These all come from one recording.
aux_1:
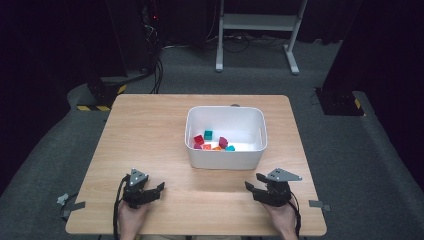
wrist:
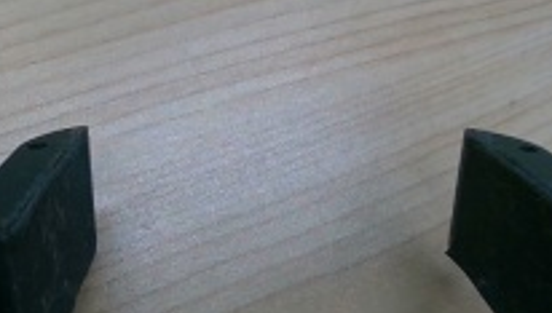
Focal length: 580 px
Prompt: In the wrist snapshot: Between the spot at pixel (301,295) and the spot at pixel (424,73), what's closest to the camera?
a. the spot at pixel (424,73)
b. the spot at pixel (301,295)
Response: b

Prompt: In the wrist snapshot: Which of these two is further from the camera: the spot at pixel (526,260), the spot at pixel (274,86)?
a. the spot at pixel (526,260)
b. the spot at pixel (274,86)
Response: b

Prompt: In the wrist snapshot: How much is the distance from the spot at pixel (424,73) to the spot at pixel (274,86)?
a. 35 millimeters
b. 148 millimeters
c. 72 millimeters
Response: a

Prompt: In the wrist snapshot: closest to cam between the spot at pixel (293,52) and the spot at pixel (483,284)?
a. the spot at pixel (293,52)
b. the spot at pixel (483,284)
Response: b

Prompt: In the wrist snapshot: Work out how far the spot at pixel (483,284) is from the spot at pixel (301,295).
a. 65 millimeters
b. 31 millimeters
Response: b

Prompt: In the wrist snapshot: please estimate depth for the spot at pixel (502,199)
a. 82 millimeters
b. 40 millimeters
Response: a

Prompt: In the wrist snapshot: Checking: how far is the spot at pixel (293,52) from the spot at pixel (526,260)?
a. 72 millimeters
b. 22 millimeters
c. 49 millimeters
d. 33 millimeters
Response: a

